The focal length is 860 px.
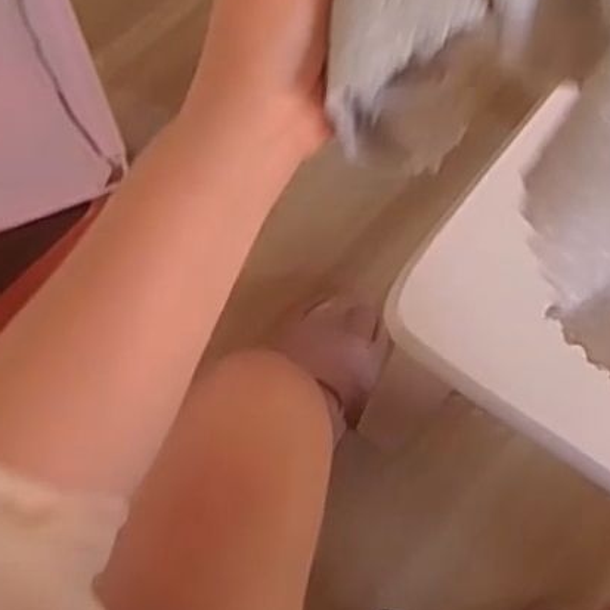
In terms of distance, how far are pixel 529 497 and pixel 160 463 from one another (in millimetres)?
587

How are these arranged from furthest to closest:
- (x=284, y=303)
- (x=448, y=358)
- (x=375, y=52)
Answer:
(x=284, y=303) → (x=448, y=358) → (x=375, y=52)

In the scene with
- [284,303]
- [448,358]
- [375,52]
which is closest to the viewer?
[375,52]

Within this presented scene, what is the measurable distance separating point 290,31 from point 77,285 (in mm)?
119

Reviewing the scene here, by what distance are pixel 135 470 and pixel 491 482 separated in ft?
2.175

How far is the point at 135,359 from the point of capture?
1.032 feet

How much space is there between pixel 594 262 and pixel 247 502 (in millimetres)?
235

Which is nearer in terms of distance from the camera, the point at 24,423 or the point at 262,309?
the point at 24,423

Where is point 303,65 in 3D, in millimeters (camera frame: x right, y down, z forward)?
(-1, -79, 279)

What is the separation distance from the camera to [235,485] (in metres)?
0.444

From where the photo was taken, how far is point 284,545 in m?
0.460

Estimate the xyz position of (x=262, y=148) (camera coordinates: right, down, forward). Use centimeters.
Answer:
(-1.5, -5.4, 29.5)

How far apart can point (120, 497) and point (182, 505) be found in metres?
0.112

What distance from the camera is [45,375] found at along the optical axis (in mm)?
312

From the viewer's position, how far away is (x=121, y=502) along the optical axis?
0.334 meters

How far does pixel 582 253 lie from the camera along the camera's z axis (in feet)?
0.915

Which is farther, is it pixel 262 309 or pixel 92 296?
pixel 262 309

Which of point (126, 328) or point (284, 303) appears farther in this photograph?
point (284, 303)

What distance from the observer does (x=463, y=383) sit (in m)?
0.460

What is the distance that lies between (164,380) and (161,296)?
1.44 inches

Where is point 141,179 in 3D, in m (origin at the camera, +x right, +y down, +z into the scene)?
(-0.058, -0.044, 0.303)

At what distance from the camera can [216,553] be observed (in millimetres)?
440

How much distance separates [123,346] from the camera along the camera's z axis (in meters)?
0.312
